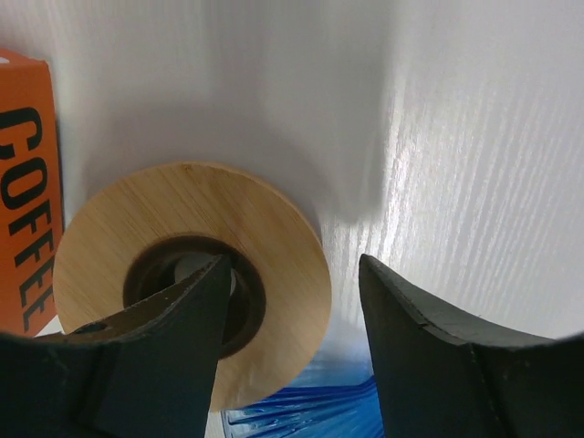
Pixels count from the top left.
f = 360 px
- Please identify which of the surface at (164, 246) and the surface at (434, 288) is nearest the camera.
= surface at (164, 246)
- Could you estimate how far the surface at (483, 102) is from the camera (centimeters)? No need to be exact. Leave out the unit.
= 14
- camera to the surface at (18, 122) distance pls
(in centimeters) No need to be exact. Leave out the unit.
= 13
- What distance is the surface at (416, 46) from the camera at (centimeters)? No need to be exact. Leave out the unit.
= 13
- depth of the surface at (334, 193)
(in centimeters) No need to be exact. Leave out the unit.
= 16
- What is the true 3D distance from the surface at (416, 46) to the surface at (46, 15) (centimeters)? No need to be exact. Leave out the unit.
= 14
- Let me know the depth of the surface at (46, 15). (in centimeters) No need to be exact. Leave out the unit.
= 13
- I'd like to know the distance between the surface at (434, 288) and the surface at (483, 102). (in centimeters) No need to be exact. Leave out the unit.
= 9
